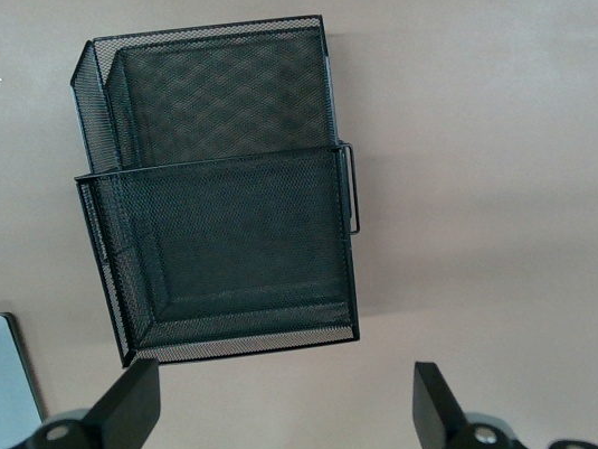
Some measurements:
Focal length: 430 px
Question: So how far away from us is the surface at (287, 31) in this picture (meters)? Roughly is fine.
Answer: 0.51m

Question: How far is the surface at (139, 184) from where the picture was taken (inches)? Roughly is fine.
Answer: 19in

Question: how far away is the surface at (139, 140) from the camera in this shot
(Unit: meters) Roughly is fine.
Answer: 0.54m

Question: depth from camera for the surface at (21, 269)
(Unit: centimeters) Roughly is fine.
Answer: 59cm

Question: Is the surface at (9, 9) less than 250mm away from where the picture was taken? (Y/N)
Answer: N

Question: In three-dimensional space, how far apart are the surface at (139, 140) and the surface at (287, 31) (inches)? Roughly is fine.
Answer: 9in

